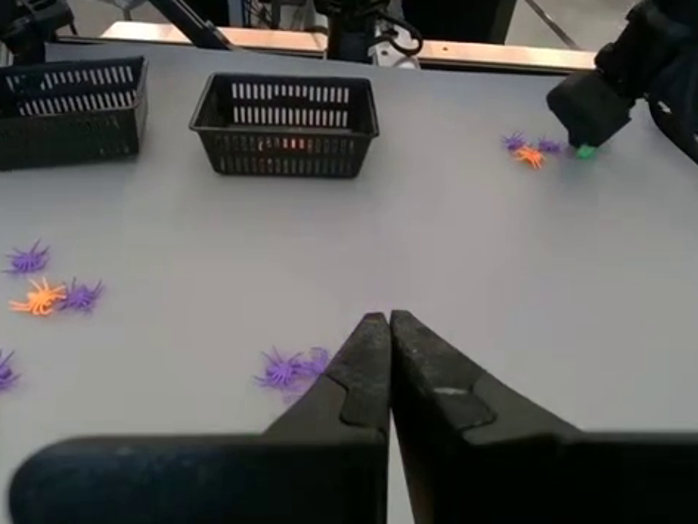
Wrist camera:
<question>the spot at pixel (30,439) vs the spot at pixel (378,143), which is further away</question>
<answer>spot at pixel (378,143)</answer>
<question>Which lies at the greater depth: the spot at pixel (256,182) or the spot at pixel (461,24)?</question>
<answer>spot at pixel (461,24)</answer>
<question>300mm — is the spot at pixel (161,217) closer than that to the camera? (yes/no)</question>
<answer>No</answer>
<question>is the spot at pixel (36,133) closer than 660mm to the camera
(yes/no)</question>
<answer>Yes</answer>
